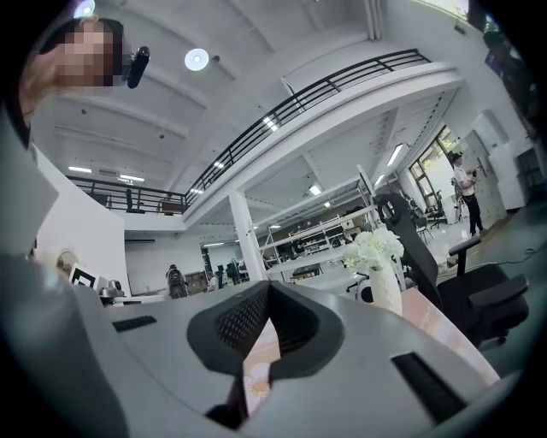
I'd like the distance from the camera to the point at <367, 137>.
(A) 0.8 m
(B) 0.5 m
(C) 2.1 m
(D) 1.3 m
(C)
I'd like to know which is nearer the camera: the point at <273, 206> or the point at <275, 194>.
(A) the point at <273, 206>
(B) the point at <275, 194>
(B)
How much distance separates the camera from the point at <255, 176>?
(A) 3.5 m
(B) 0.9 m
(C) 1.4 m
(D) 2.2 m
(D)
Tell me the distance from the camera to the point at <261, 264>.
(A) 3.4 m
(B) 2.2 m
(B)
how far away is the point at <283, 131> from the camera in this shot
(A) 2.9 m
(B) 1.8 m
(B)
